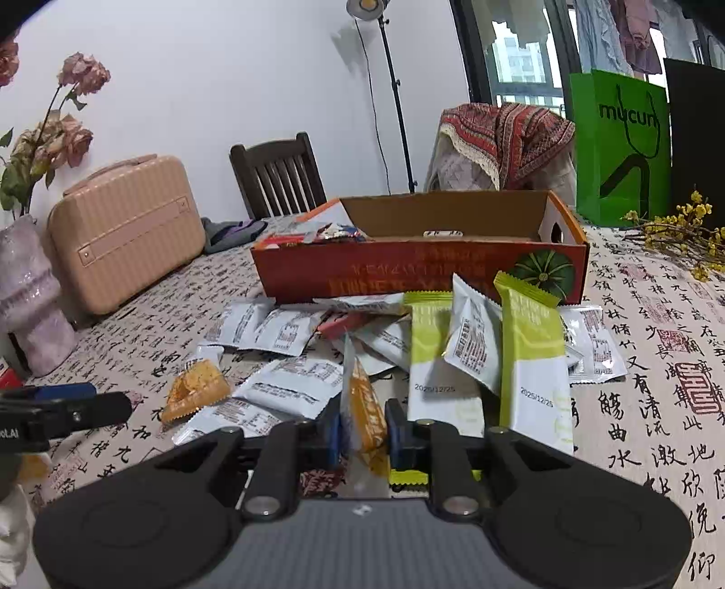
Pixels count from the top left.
Quick one: the point at (425, 119) or the point at (210, 306), which is farther out from the camera?
Answer: the point at (425, 119)
Farther one, the point at (434, 371) or the point at (222, 75)?
Answer: the point at (222, 75)
Is the point at (534, 354) farther from the camera than the point at (541, 420), or is it the other way around?
Answer: the point at (534, 354)
What depth would a depth sensor at the camera report for the point at (470, 269)?
Answer: about 10.5 inches
